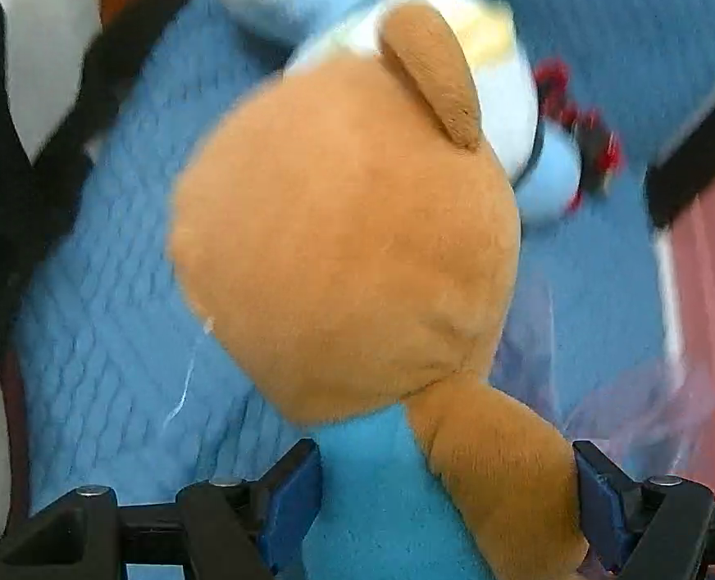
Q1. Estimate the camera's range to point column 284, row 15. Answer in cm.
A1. 30.2 cm.

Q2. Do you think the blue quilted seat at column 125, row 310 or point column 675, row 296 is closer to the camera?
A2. The blue quilted seat at column 125, row 310.

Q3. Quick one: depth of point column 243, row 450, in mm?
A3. 243 mm.

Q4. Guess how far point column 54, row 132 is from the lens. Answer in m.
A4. 0.257 m.

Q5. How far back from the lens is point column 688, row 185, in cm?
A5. 40.9 cm.

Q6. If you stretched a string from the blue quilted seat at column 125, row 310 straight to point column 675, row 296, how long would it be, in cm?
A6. 35.5 cm.

